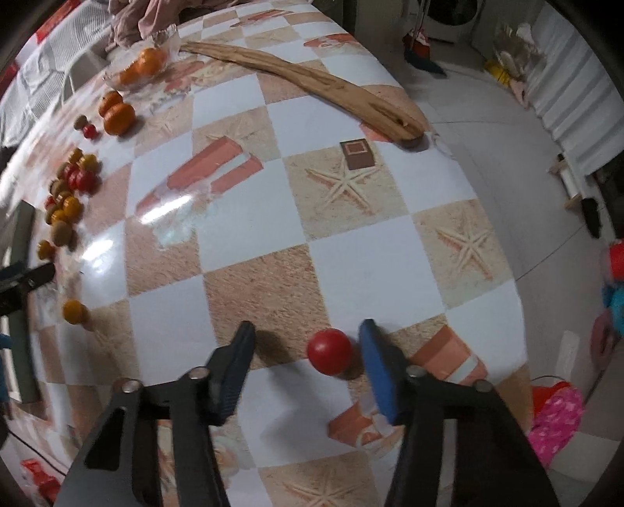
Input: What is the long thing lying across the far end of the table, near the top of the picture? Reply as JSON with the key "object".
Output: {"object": "curved piece of wood"}
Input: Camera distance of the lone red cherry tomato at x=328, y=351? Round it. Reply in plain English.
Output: Roughly 0.10 meters.
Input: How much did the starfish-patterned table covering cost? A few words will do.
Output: Can't tell from the photo
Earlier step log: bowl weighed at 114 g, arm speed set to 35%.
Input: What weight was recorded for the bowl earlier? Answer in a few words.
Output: 114 g
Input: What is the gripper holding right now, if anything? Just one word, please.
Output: Nothing
